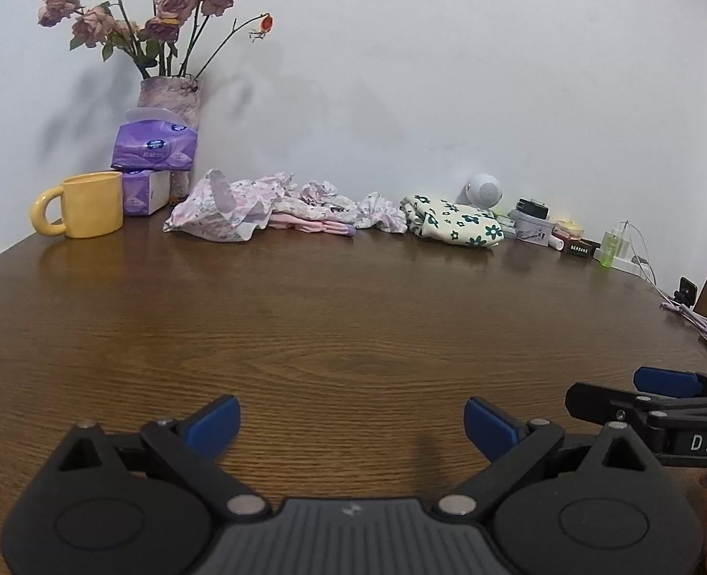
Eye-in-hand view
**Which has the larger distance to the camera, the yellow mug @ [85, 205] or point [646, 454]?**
yellow mug @ [85, 205]

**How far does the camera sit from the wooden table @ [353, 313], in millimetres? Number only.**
300

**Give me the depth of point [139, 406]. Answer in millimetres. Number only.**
162

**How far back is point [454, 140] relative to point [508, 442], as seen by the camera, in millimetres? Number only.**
660

